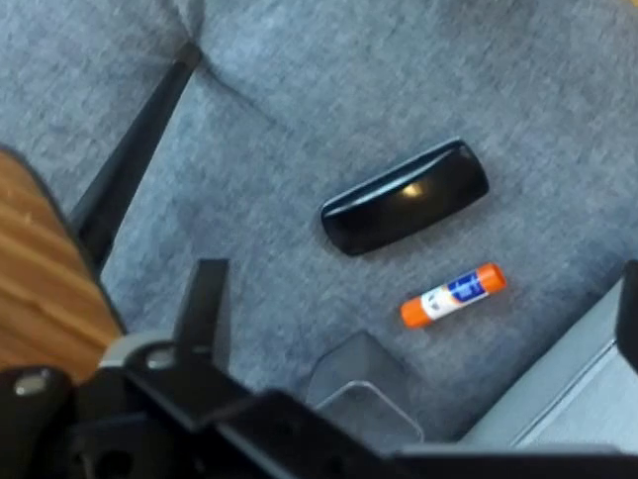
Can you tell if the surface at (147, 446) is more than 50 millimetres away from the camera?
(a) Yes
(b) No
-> (a)
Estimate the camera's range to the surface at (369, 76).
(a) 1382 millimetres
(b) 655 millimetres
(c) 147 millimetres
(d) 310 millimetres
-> (b)
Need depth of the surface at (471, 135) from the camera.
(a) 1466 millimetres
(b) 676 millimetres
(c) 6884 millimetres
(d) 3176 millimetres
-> (b)
